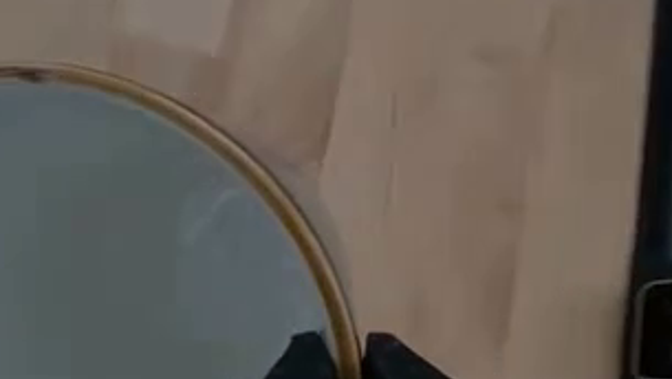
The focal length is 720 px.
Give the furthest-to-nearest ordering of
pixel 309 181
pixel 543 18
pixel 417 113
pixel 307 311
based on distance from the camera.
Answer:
pixel 543 18 > pixel 417 113 > pixel 309 181 > pixel 307 311

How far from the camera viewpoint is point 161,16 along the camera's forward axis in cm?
28.8

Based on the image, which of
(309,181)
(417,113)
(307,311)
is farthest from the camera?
(417,113)

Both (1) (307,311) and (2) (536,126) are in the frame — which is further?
(2) (536,126)

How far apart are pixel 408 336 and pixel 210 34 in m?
0.146

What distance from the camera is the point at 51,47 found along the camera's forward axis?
0.887ft

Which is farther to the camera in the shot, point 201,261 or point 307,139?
point 307,139

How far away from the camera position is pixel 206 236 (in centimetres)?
10.8

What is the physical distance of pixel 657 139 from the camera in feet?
1.149

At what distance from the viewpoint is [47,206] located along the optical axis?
10.8 cm

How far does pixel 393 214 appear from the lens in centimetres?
29.9

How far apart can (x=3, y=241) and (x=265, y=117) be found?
188 millimetres

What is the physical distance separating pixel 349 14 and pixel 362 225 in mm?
93

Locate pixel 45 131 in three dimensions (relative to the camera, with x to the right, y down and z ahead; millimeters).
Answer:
(-44, -9, 105)

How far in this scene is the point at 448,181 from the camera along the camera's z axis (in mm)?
311

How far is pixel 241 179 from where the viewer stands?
4.08 inches

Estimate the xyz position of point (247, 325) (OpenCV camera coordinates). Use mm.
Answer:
(-14, 21, 108)

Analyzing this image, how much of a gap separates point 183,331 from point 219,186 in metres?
0.024

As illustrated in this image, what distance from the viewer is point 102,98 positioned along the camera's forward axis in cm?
10.2

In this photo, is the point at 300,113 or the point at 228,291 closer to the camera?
the point at 228,291

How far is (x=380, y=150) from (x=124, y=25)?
0.377 ft

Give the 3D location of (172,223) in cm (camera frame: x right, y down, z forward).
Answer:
(-2.5, 0.5, 10.8)

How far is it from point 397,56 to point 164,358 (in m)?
0.230
